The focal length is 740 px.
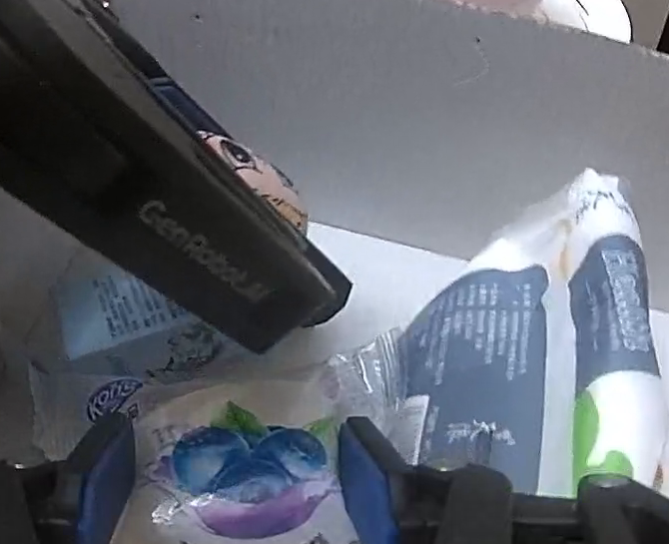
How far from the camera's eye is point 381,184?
0.902 feet

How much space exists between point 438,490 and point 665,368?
0.201 m

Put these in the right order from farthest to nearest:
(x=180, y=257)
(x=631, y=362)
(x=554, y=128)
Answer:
(x=554, y=128) > (x=631, y=362) > (x=180, y=257)

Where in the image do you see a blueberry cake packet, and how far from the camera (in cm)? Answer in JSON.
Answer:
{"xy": [244, 513], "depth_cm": 12.9}

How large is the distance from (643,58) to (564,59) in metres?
0.026

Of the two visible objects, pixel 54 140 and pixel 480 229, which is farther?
pixel 480 229

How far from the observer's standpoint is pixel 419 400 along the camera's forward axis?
0.675ft

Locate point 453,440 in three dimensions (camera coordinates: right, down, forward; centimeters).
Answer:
(3.1, 4.3, 18.7)

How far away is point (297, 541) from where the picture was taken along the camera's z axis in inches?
5.12

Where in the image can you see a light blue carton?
(115,315)

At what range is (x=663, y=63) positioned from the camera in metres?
0.211

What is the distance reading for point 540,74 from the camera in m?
0.227

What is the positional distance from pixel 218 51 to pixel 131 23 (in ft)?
0.110

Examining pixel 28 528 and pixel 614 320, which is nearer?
pixel 28 528

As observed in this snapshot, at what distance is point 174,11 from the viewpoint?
0.241 meters

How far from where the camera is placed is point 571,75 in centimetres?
22.4

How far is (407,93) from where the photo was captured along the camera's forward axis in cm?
24.5

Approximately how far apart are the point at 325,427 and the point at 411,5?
0.139 m

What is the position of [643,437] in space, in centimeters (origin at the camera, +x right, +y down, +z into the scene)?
(6.9, 3.6, 15.2)
